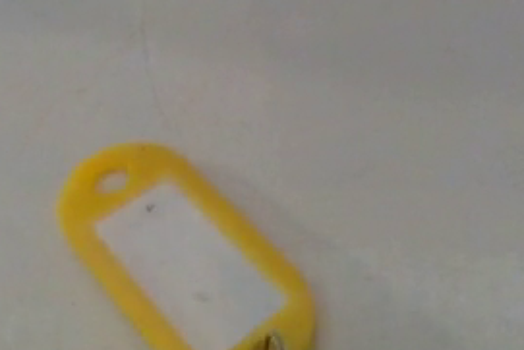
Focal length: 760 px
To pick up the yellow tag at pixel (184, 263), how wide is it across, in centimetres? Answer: Just about 2.2 cm.
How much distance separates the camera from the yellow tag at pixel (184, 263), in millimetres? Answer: Roughly 110 mm.
